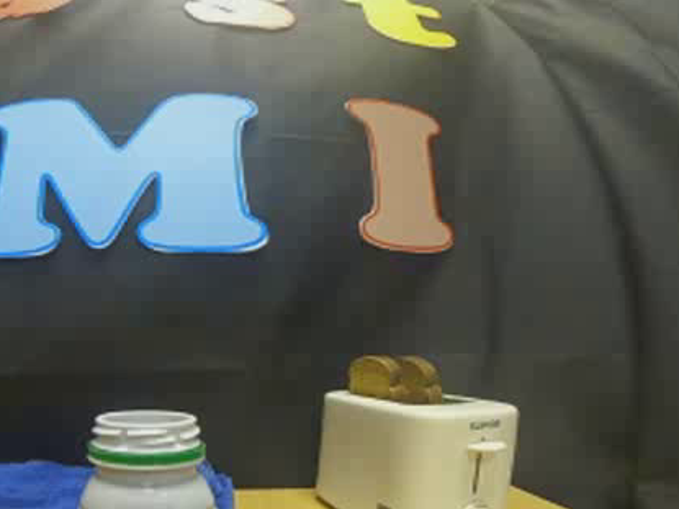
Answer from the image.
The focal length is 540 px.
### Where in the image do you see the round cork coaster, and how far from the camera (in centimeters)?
I'd need a view that shows the round cork coaster, and this one doesn't.

